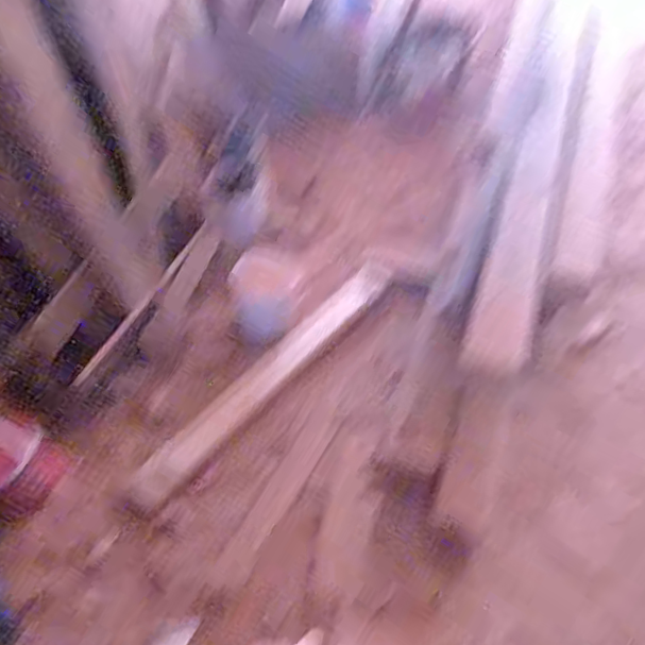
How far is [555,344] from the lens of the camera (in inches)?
79.87

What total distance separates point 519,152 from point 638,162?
3.098 feet

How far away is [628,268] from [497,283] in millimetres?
1023

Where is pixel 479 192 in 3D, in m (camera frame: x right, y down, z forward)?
(0.478, -0.393, 2.033)

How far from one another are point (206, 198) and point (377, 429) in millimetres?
1011

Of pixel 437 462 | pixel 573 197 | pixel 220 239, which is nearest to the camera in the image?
pixel 437 462

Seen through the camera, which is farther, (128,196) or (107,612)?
(128,196)

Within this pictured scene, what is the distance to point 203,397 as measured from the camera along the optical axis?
1.983 metres

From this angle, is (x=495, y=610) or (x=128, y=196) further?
(x=128, y=196)

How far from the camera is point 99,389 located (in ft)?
5.954

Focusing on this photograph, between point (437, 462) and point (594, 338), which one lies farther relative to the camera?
point (594, 338)

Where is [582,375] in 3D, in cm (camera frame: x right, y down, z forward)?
(80.5, 17.5, 202.4)

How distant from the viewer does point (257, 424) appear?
1.823m

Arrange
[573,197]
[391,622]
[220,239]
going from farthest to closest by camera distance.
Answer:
1. [220,239]
2. [573,197]
3. [391,622]

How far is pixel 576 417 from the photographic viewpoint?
1996 mm

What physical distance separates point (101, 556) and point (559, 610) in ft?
4.020

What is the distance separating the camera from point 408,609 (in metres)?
1.444

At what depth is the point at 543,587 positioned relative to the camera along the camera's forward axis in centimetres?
170.7

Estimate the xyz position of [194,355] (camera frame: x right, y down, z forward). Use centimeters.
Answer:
(-42.9, 11.2, 203.0)

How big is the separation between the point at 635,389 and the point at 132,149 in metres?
1.696

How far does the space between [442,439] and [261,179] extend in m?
1.223

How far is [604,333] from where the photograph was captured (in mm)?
2106

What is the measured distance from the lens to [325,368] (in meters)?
1.931
